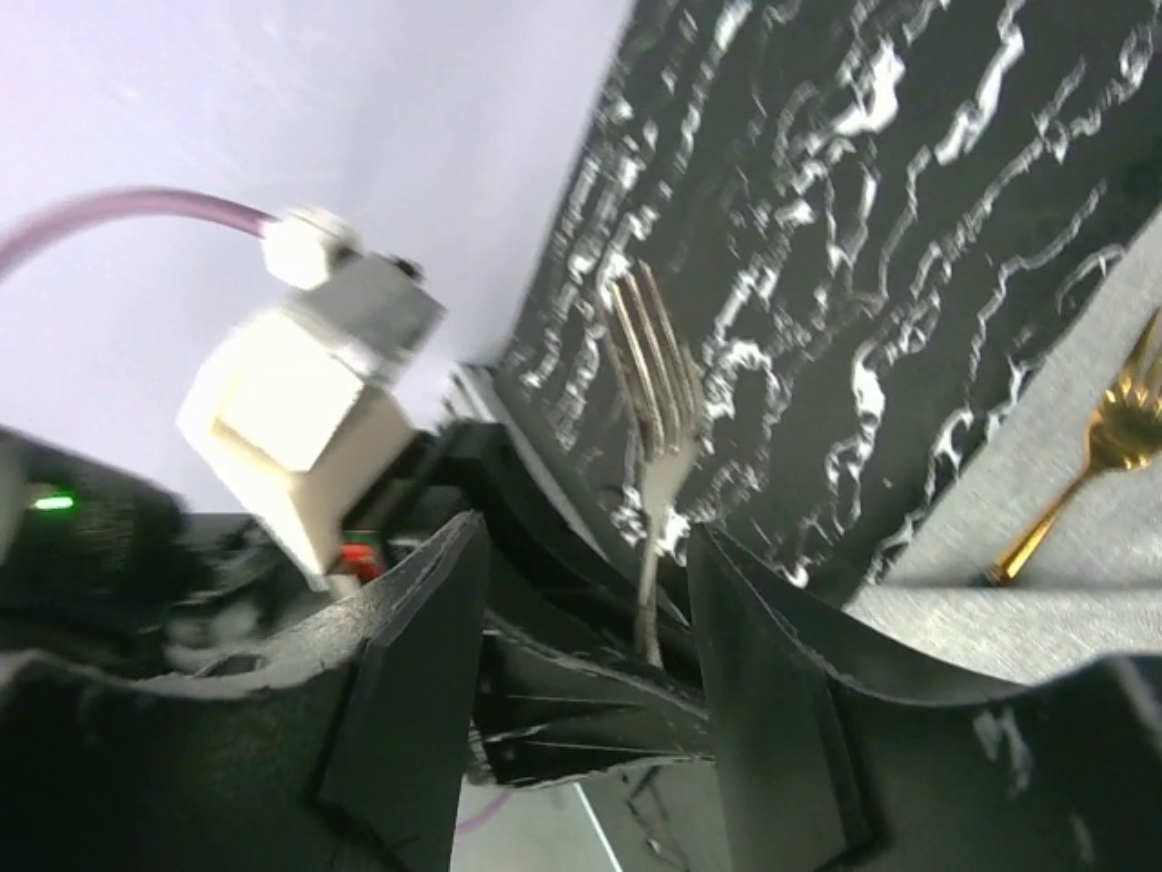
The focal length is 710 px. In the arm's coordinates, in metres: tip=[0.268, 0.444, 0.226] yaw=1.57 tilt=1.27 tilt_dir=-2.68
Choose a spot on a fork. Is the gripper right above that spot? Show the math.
Fork: pixel (1122, 435)
Spot straight below the gripper: (1016, 541)
Offset right in the picture ≈ 0.037 m
Offset up in the picture ≈ 0.035 m
Picture right, in the arm's axes = (cos(yaw), sin(yaw)) = (cos(1.57), sin(1.57)) = (0.001, 1.000)
Picture up, in the arm's axes = (-sin(yaw), cos(yaw)) = (-1.000, 0.001)
Move = offset right * picture right + offset up * picture up = 0.037 * (0.001, 1.000) + 0.035 * (-1.000, 0.001) = (-0.035, 0.037) m
Target = tip + move = (0.268, 0.444) + (-0.035, 0.037) = (0.233, 0.481) m
Length of the move = sqrt((-0.035)^2 + 0.037^2) = 0.051 m
Lined up (within 0.02 m)? 0.051 >= 0.02, so no
